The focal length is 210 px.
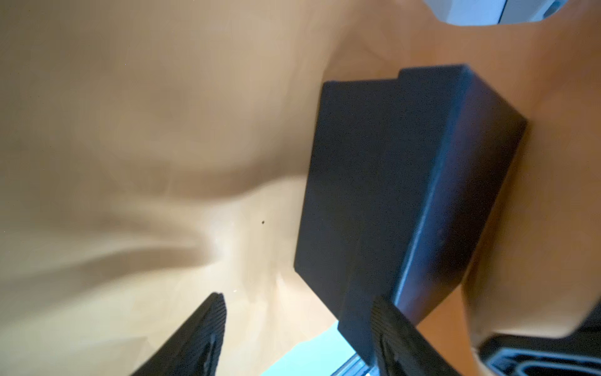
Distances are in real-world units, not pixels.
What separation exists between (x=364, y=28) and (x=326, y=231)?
123mm

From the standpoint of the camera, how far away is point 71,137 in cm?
7.3

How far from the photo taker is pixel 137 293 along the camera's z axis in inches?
3.97

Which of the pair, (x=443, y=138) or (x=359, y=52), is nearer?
(x=443, y=138)

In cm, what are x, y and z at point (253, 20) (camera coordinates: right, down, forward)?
(-2.1, -7.1, 9.6)

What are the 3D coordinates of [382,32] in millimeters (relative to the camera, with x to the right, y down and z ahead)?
(57, -100, 144)

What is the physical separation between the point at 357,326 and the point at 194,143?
11.9 centimetres

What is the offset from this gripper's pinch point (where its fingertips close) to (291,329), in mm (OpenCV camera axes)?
(-7, 66, 91)

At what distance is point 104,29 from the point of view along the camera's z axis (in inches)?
2.78

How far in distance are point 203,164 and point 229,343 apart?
0.121 meters

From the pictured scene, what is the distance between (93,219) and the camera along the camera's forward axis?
83 millimetres

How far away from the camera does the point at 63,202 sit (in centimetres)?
7.7

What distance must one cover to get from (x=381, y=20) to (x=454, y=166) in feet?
0.363

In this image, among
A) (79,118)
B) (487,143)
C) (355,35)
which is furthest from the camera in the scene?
(355,35)

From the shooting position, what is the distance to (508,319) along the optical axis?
10.0cm

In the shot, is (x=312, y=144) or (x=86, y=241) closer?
(x=86, y=241)

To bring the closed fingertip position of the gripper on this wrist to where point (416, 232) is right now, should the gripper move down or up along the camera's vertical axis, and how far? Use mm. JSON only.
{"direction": "up", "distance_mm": 33}

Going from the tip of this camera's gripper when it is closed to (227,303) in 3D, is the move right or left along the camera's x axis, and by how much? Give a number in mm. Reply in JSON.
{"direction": "left", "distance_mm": 46}

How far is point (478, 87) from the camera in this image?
0.078 metres

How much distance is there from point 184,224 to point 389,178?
3.97 inches

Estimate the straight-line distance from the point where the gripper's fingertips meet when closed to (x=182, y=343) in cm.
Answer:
4.6

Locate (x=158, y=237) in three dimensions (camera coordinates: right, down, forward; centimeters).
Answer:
(-6.7, 2.2, 9.9)

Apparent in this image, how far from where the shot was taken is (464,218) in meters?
0.112

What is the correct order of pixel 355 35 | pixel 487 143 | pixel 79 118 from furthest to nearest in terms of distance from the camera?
1. pixel 355 35
2. pixel 487 143
3. pixel 79 118

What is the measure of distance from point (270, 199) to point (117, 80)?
8.5 cm

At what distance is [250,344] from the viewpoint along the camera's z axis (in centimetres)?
15.8

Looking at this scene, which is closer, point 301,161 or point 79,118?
point 79,118
